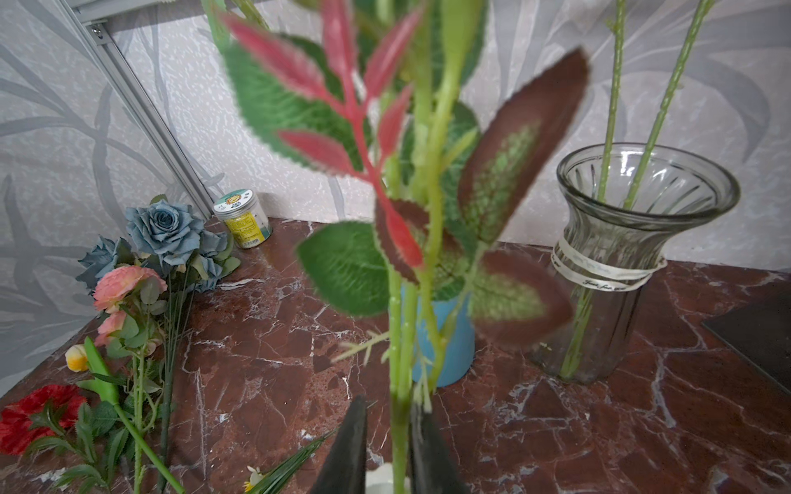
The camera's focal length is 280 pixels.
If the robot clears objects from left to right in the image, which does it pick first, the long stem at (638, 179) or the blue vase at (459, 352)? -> the blue vase
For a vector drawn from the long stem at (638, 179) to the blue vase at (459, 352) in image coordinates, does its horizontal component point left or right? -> left
